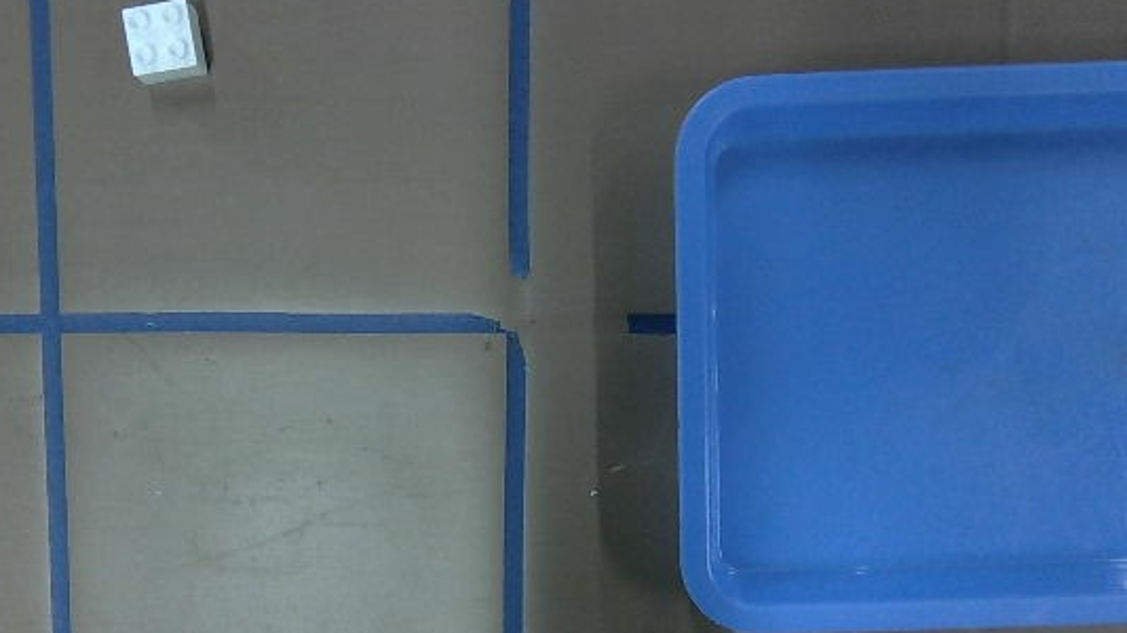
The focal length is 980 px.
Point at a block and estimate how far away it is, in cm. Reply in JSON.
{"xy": [163, 32], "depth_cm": 48.2}
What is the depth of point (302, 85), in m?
0.491
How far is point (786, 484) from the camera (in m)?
0.500
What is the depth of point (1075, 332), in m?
0.485
